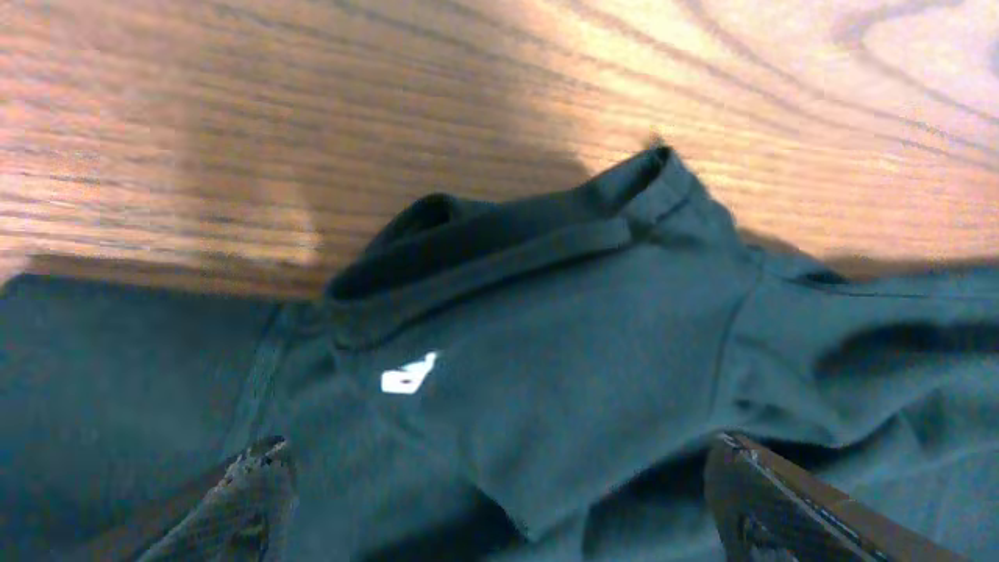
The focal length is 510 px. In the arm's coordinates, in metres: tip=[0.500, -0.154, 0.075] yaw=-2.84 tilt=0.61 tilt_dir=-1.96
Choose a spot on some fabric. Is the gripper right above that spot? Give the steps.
Fabric: pixel (500, 453)
Going straight down, the gripper lands at: (411, 391)
Error right in the image ≈ 0.029 m
Error up in the image ≈ -0.022 m
Image right, in the arm's axes = (cos(yaw), sin(yaw)) = (cos(-2.84), sin(-2.84)) = (-0.955, -0.297)
Image up, in the arm's axes = (-sin(yaw), cos(yaw)) = (0.297, -0.955)
Move = error right × image right + error up × image up = 0.029 × (-0.955, -0.297) + (-0.022) × (0.297, -0.955) = (-0.034, 0.012) m
New position = tip + move = (0.500, -0.154) + (-0.034, 0.012) = (0.466, -0.142) m
Distance to move = √((-0.034)² + 0.012²) = 0.036 m
Lined up (within 0.02 m)? 0.036 ≥ 0.02, so no
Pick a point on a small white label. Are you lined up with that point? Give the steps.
Small white label: pixel (409, 375)
Going straight down, the gripper lands at: (411, 391)
Error right in the image ≈ 0.000 m
Error up in the image ≈ 0.005 m
Image right, in the arm's axes = (cos(yaw), sin(yaw)) = (cos(-2.84), sin(-2.84)) = (-0.955, -0.297)
Image up, in the arm's axes = (-sin(yaw), cos(yaw)) = (0.297, -0.955)
Move = error right × image right + error up × image up = 0.000 × (-0.955, -0.297) + 0.005 × (0.297, -0.955) = (0.001, -0.005) m
New position = tip + move = (0.500, -0.154) + (0.001, -0.005) = (0.501, -0.159) m
Distance to move = √(0.001² + (-0.005)²) = 0.005 m
Lined up (within 0.02 m)? 0.005 < 0.02, so yes
